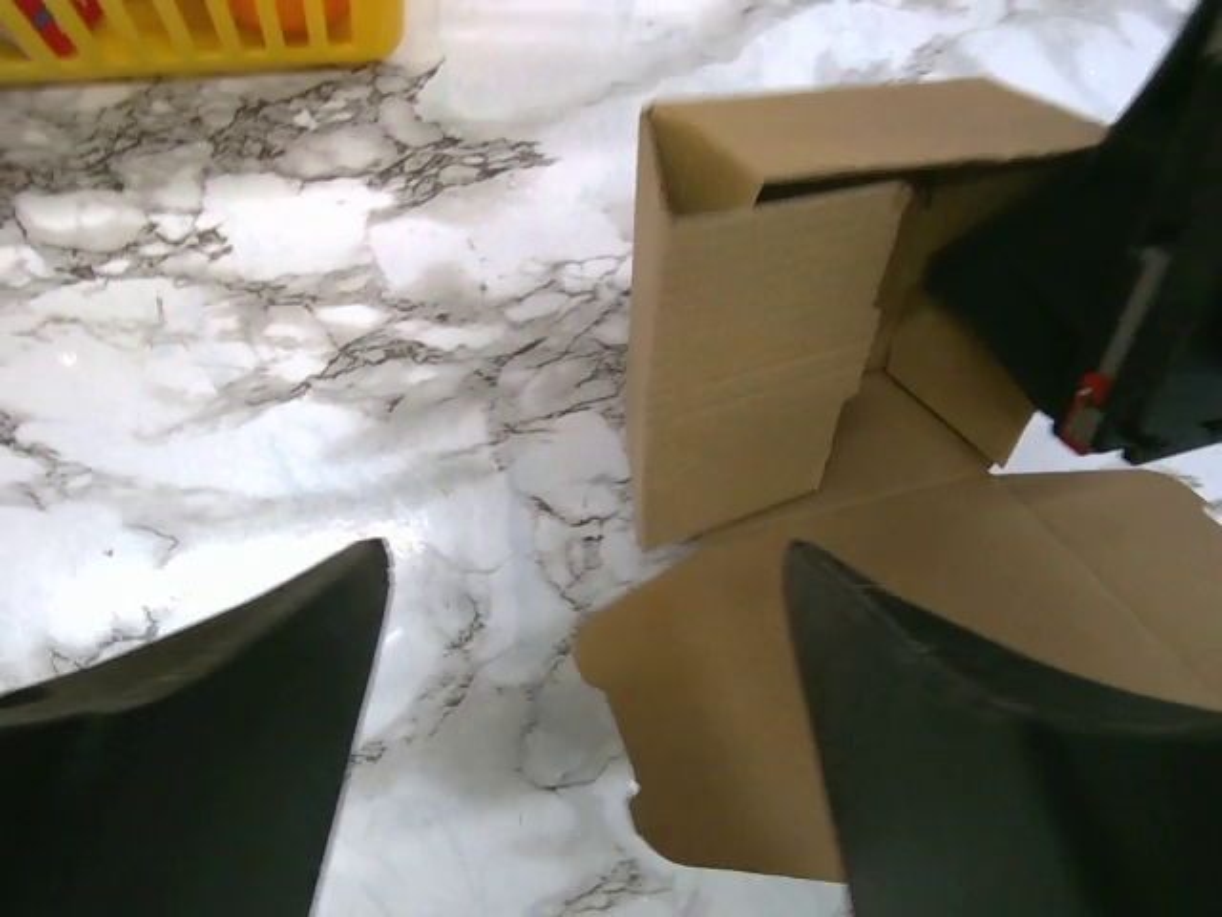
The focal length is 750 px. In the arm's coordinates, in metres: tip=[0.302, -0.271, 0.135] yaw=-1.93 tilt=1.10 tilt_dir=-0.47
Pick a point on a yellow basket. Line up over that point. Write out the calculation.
Yellow basket: pixel (142, 37)
Where the gripper would land: (529, 592)
Gap right in the picture ≈ -0.132 m
Gap up in the picture ≈ 0.176 m
Picture right, in the arm's axes = (cos(yaw), sin(yaw)) = (cos(-1.93), sin(-1.93)) = (-0.352, -0.936)
Picture up, in the arm's axes = (-sin(yaw), cos(yaw)) = (0.936, -0.352)
Move = gap right × picture right + gap up × picture up = -0.132 × (-0.352, -0.936) + 0.176 × (0.936, -0.352) = (0.211, 0.062) m
Goal = tip + move = (0.302, -0.271) + (0.211, 0.062) = (0.513, -0.209) m
Distance to move = √(0.211² + 0.062²) = 0.220 m
Already lined up (within 0.02 m)? 0.220 ≥ 0.02, so no
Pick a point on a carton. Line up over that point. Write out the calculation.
Carton: pixel (812, 405)
Where the gripper would land: (529, 592)
Gap right in the picture ≈ 0.064 m
Gap up in the picture ≈ 0.043 m
Picture right, in the arm's axes = (cos(yaw), sin(yaw)) = (cos(-1.93), sin(-1.93)) = (-0.352, -0.936)
Picture up, in the arm's axes = (-sin(yaw), cos(yaw)) = (0.936, -0.352)
Move = gap right × picture right + gap up × picture up = 0.064 × (-0.352, -0.936) + 0.043 × (0.936, -0.352) = (0.018, -0.075) m
Goal = tip + move = (0.302, -0.271) + (0.018, -0.075) = (0.320, -0.346) m
Distance to move = √(0.018² + (-0.075)²) = 0.077 m
Already lined up (within 0.02 m)? 0.077 ≥ 0.02, so no
